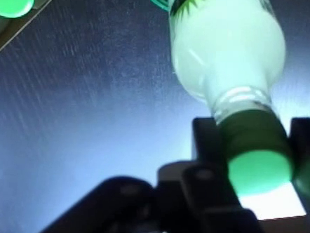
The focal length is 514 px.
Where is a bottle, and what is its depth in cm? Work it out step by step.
Location: (226, 27)
Edges: (173, 67), (284, 58)
Span in the image = √((284 - 173)² + (67 - 58)²) = 111 px
True span ≈ 4.5 cm
Depth = focal length × true span / span in the image = 514 × 4.5 / 111 = 20.8 cm
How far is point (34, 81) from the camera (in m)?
0.50
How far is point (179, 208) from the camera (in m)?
0.12
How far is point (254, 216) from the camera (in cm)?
10.3
